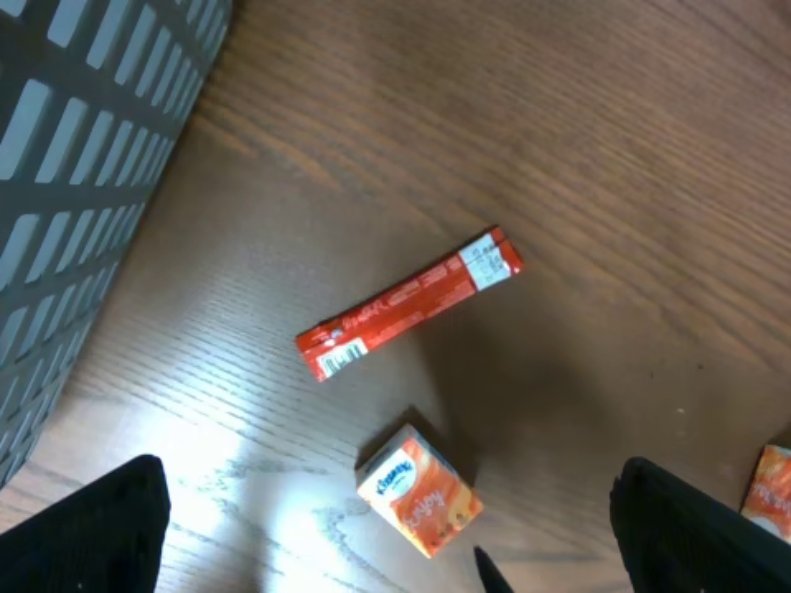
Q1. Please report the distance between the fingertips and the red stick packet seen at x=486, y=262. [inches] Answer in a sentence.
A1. Measured at the fingertips, my distance to the red stick packet seen at x=486, y=262 is 10.9 in.

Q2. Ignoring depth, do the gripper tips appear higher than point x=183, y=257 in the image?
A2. No.

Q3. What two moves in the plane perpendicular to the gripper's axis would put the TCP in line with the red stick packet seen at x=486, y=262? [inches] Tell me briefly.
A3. You'd move 2.7 in right and 2.6 in down.

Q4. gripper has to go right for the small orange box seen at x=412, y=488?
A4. Yes.

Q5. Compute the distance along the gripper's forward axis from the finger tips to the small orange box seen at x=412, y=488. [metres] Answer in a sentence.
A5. Looking down the gripper's axis, the fingertips are behind the small orange box seen at x=412, y=488 by 0.193 m.

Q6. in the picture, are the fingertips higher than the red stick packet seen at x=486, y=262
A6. No.

